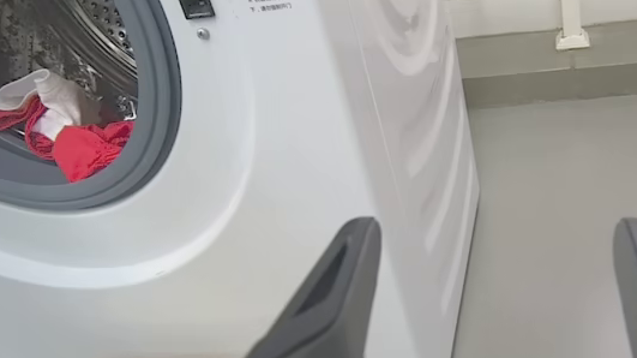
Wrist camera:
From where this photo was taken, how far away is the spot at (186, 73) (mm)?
Estimated at 494 millimeters.
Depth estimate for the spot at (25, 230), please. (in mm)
I'd estimate 653 millimeters.
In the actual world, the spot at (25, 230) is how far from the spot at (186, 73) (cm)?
Somewhere around 27.1 centimeters.
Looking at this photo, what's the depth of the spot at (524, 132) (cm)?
Approximately 112.9 centimeters.
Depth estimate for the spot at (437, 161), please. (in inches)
I'd estimate 26.8 inches.
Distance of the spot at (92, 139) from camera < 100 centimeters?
yes
